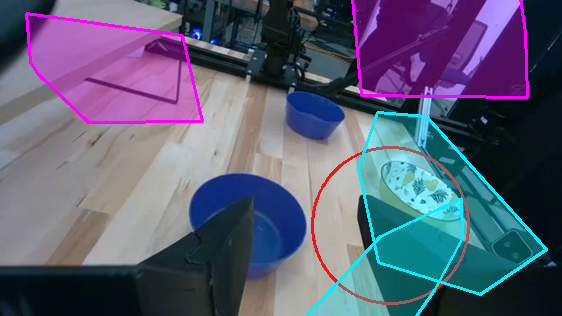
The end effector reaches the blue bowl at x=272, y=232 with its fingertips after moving 23 millimetres left, 138 millimetres down and 188 millimetres forward.
